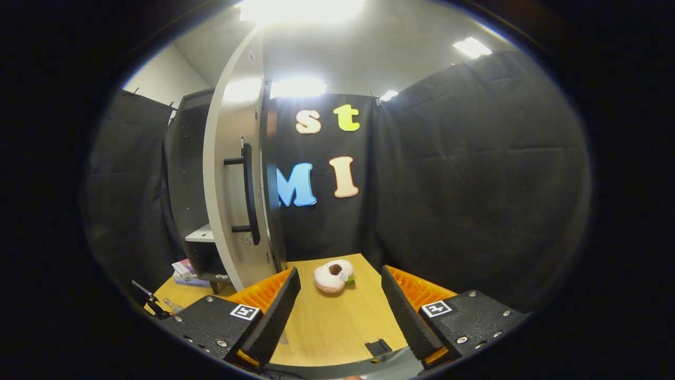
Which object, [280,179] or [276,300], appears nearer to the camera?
[276,300]

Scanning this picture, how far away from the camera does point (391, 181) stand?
95.4 centimetres

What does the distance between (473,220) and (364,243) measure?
71.2 centimetres

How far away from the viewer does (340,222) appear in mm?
1035

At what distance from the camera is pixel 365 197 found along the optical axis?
105.6cm

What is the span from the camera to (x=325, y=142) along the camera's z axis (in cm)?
104.9

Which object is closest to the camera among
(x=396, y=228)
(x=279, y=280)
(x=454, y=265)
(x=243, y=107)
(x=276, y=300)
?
(x=276, y=300)

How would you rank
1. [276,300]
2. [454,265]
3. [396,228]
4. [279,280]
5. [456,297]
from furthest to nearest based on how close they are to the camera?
[396,228], [454,265], [279,280], [276,300], [456,297]

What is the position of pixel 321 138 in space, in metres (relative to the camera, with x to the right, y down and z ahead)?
(-0.111, -0.415, 1.048)

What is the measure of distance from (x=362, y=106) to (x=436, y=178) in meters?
0.85

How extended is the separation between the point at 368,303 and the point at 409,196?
0.62 metres

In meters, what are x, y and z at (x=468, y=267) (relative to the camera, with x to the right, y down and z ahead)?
(0.540, 0.348, 0.477)

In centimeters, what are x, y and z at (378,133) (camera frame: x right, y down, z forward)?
(27.2, -45.7, 104.4)

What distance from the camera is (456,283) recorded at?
19.90 inches

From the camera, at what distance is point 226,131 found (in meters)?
0.16

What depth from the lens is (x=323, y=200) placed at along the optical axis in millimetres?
1022

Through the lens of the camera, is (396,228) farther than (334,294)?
Yes

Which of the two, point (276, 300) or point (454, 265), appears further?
point (454, 265)

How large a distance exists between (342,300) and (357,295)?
0.07 meters

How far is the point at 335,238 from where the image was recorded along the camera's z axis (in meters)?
1.03

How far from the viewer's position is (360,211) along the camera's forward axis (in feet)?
3.45

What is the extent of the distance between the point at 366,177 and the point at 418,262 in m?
0.66

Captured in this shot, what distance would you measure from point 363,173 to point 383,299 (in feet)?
2.69
